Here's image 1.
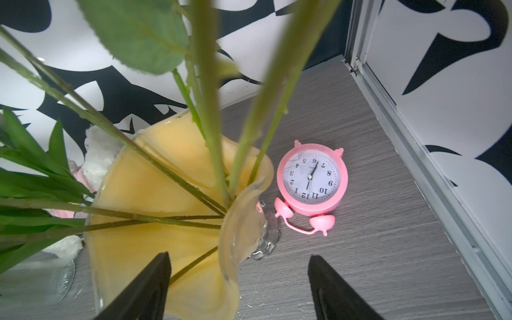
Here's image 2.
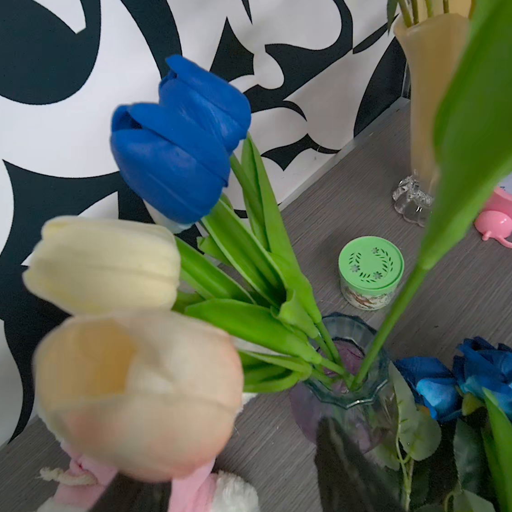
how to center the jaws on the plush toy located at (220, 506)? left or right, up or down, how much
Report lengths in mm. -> Left 16 mm / down 201 mm.
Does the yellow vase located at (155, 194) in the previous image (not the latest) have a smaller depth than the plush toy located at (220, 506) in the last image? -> Yes.
